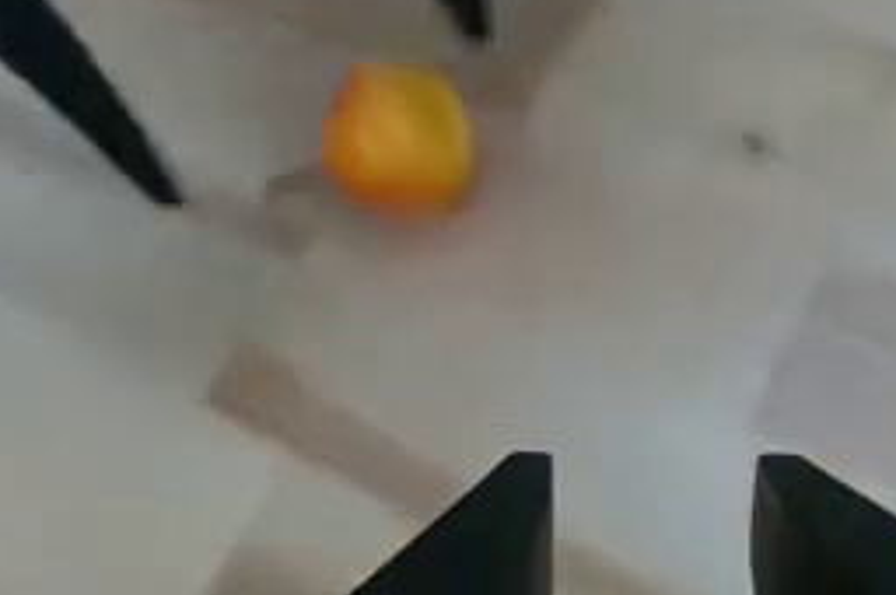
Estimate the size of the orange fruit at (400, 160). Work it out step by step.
True span ≈ 3.0 cm
Edge pixels: (400, 64), (400, 215)
Apparent span = 215 − 64 = 151 px
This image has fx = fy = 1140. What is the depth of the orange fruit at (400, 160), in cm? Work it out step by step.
Depth = focal length × true span ÷ apparent span = 1140 × 3.0 ÷ 151 = 22.6 cm
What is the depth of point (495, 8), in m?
0.266
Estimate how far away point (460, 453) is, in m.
0.215
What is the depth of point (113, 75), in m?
0.278
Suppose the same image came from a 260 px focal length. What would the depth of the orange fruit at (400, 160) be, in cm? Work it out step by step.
Depth = focal length × true span ÷ apparent span = 260 × 3.0 ÷ 151 = 5.2 cm
